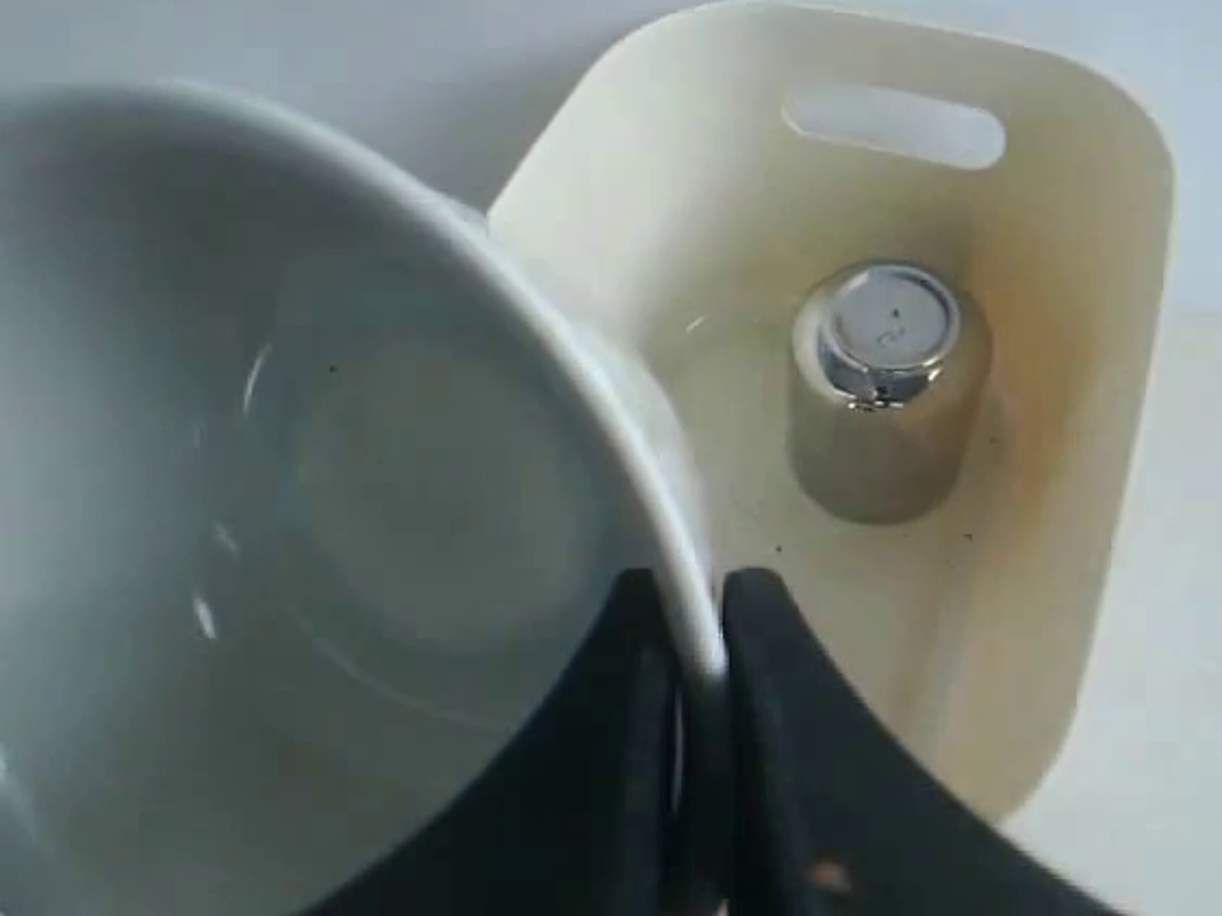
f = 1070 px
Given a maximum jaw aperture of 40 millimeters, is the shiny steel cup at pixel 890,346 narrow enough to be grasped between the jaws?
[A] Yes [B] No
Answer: B
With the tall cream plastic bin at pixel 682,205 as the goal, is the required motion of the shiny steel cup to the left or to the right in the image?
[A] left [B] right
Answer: A
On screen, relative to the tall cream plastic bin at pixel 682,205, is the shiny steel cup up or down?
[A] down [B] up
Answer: A
